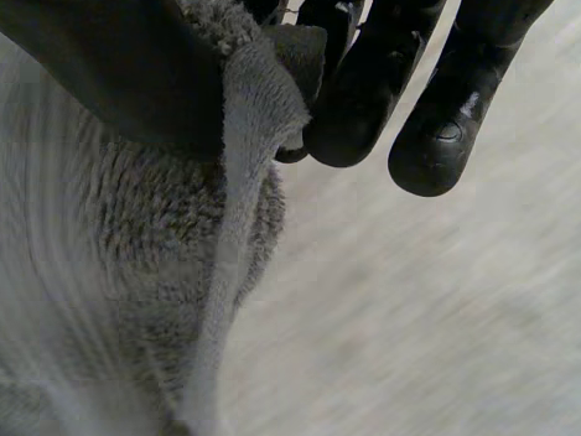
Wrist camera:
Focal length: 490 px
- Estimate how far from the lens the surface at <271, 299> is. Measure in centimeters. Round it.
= 59
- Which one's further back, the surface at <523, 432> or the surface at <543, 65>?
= surface at <543, 65>
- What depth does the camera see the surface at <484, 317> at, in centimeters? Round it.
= 56
